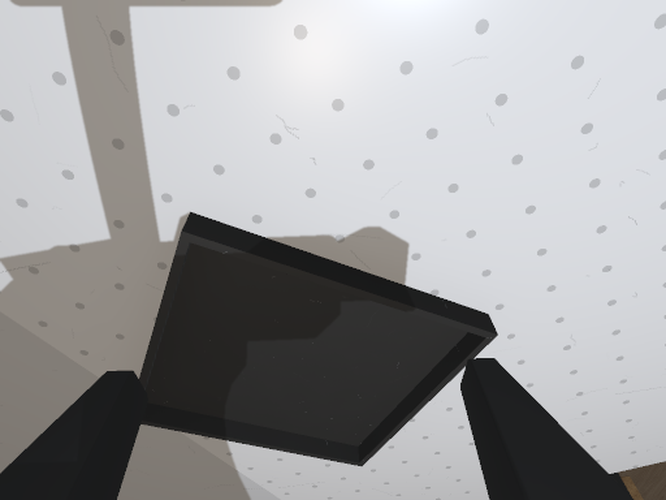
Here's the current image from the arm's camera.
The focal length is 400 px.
Along the viewing direction, how far away is the tray near (295, 348) in centimetres? 23.6
Can you tell how far pixel (346, 388) is from the camera in centimetres? 26.2
If I drew a straight line from the tray near (295, 348) to pixel (90, 339), how long would it be in centimetres? 11.7
what depth is pixel (592, 310) at
In centimetres, please. 22.9
How far does pixel (90, 339) lie from the point of view of this shot in centimetres? 23.1
Depth to pixel (96, 63), please. In centimetres, please. 14.4
Looking at this photo, what's the depth of pixel (660, 192) in centimetres? 18.3
